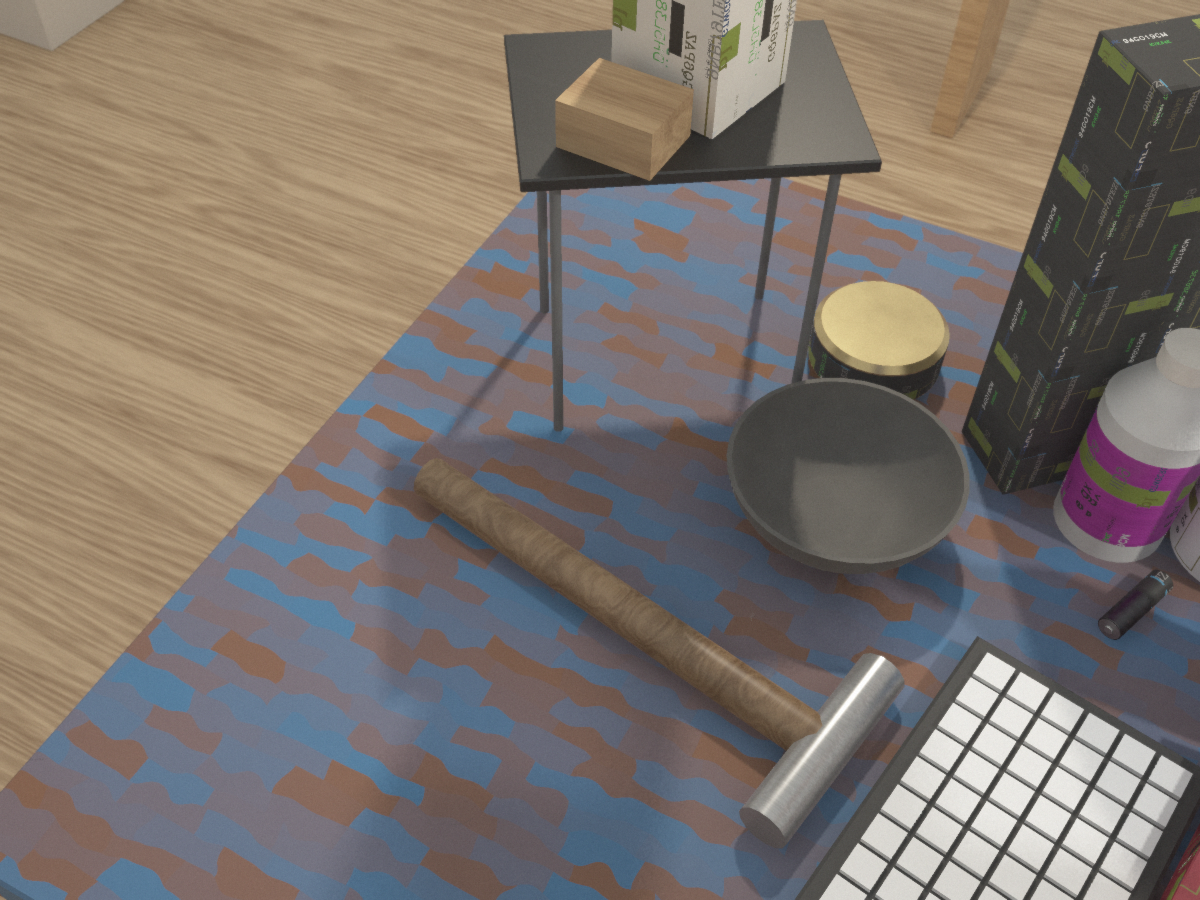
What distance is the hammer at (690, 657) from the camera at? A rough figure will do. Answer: 66 centimetres or so.
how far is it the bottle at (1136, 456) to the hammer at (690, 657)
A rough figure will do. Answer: About 26 centimetres, straight-line.
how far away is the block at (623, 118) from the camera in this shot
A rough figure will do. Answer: 62 centimetres or so.
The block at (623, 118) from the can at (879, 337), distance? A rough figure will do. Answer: Approximately 26 centimetres.
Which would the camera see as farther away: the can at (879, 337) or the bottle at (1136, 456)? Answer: The can, by depth.
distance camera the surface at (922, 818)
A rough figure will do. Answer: Around 61 centimetres.
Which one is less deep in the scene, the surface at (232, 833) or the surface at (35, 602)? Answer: The surface at (232, 833).
